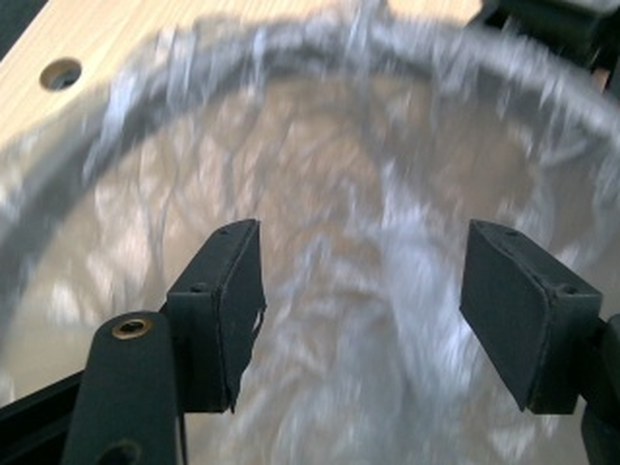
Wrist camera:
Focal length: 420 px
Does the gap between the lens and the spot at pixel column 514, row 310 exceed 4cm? Yes.
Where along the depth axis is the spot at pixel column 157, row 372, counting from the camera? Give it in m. 0.059m.
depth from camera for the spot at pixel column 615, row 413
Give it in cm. 6.4cm.
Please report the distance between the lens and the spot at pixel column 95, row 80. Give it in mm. 493mm.
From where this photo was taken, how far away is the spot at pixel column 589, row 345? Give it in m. 0.070m.
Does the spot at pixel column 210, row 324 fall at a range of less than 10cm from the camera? Yes.
